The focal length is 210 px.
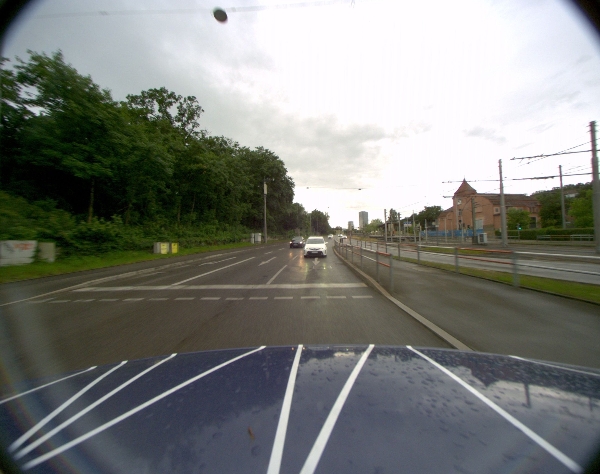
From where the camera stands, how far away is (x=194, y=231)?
83.7ft

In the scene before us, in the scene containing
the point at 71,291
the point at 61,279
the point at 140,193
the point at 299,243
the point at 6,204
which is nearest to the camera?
the point at 71,291

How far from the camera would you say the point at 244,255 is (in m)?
19.6

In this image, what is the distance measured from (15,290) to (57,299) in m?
2.31

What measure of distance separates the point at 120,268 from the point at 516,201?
88.7 metres

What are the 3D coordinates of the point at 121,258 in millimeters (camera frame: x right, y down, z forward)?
(-11583, 1258, 13586)

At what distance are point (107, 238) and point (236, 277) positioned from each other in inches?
424

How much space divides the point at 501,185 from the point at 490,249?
699 centimetres

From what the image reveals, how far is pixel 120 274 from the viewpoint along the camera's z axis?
982 centimetres

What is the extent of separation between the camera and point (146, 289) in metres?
7.44

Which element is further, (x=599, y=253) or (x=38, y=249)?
(x=599, y=253)

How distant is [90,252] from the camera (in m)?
12.8

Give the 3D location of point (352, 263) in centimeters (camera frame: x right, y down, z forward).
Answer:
(302, 142, 1232)

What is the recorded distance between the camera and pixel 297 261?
14420 mm

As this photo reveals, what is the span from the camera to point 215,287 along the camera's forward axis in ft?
24.3

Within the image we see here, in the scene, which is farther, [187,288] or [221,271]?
[221,271]

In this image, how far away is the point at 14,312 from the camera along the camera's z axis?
5.41m

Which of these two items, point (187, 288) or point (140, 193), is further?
point (140, 193)

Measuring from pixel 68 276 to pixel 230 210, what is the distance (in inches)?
1086

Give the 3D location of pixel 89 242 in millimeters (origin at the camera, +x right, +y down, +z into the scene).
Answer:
(-12893, 192, 12855)

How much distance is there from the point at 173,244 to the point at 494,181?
32.0m

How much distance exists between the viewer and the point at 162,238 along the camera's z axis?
1768 centimetres

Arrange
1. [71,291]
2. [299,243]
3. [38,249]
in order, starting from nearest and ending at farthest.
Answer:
[71,291] < [38,249] < [299,243]
